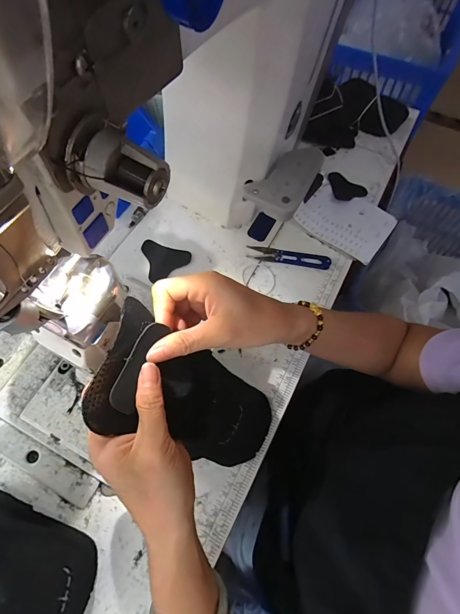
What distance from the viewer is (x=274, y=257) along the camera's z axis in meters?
0.462

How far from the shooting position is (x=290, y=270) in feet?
1.507

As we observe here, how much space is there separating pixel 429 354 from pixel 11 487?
460 mm

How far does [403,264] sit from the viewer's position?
67.0 cm

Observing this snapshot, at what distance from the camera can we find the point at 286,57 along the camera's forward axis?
0.291m

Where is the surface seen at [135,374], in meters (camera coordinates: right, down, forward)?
(-0.069, 0.049, 0.237)

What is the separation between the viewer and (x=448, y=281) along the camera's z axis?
52.2 cm

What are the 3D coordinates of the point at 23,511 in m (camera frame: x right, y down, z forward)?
(-0.192, 0.189, 0.301)

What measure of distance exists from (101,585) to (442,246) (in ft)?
2.961

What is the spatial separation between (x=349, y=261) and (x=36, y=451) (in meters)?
0.449

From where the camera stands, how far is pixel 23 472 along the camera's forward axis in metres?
0.353

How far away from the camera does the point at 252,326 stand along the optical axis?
0.834ft

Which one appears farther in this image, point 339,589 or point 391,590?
point 339,589

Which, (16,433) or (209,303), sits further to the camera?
(16,433)

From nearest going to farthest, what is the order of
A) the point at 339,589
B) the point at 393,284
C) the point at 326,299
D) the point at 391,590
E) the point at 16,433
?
the point at 391,590 → the point at 339,589 → the point at 16,433 → the point at 326,299 → the point at 393,284

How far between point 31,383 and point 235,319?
273 millimetres

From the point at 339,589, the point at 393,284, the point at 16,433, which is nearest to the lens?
the point at 339,589

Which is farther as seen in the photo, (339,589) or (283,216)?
(283,216)

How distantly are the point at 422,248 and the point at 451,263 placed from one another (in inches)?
2.52

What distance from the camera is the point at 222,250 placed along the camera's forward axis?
0.464 meters

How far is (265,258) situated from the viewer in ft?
1.513

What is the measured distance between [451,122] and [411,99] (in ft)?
1.664

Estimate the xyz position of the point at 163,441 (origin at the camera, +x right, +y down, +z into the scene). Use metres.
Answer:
(-0.045, 0.091, 0.219)
